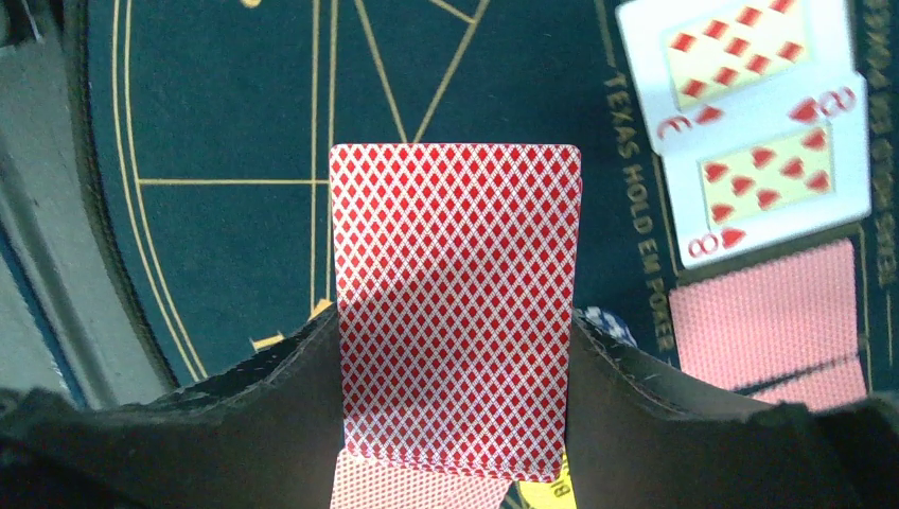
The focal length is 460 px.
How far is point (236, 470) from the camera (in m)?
0.068
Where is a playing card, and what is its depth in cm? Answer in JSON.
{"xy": [712, 48], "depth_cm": 18.7}
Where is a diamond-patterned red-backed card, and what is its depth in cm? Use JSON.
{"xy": [457, 212], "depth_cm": 11.4}
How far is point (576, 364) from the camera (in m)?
0.110
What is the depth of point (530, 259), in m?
0.115
